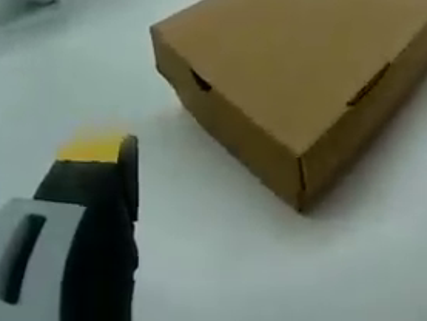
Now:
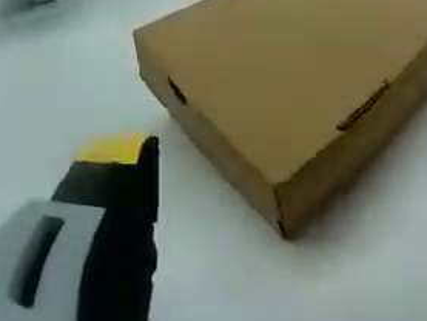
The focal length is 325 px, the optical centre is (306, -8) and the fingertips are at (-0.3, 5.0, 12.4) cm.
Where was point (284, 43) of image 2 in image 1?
[294, 33]
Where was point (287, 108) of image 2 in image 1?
[302, 89]
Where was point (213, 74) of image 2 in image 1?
[231, 63]
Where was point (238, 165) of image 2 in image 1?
[258, 143]
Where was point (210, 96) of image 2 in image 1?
[230, 83]
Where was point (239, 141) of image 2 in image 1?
[261, 120]
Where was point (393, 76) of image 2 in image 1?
[394, 56]
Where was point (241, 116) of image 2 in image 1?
[262, 98]
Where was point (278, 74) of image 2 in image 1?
[292, 61]
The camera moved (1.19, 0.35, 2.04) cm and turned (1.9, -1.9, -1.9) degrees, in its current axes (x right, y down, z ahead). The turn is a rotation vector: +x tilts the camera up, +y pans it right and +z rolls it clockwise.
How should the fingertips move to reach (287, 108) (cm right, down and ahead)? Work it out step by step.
In image 1: (302, 89)
Lens distortion: too large to triangulate
Estimated depth ≈ 15.0 cm
Right of the camera ≈ -0.9 cm
Down from the camera ≈ 5.6 cm
From the fingertips = (right, down, depth) - fingertips = (-0.9, 5.6, 15.0) - (-0.3, 5.0, 12.4) = (-0.6, 0.6, 2.6) cm
Is that point where the fingertips would close? no
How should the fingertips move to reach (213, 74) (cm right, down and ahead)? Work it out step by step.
In image 1: (231, 63)
Lens distortion: too large to triangulate
Estimated depth ≈ 17.1 cm
Right of the camera ≈ -5.1 cm
Down from the camera ≈ 4.6 cm
From the fingertips = (right, down, depth) - fingertips = (-5.1, 4.6, 17.1) - (-0.3, 5.0, 12.4) = (-4.8, -0.4, 4.7) cm
Is that point where the fingertips would close? no
